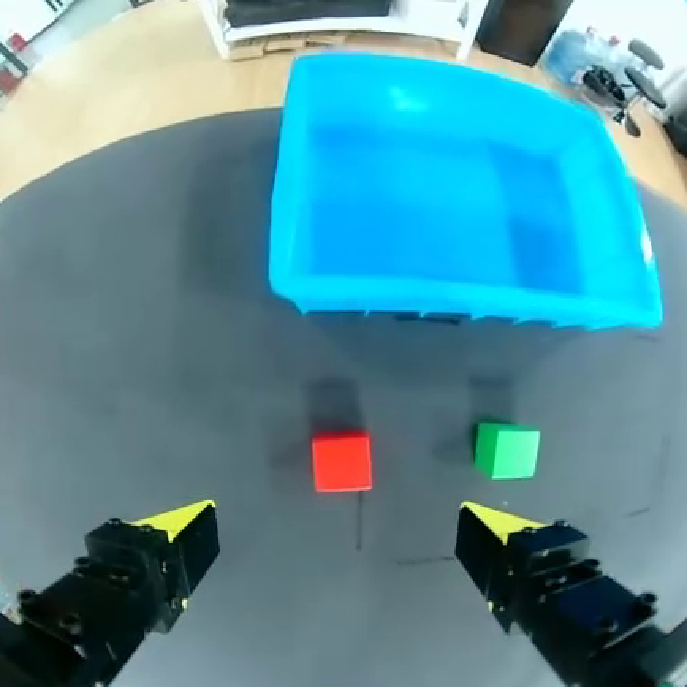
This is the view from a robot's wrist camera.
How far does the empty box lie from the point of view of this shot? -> About 19.2 centimetres from the camera.
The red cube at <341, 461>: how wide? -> Looks like 3.1 centimetres.
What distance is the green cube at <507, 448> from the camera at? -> Close to 16.8 centimetres.
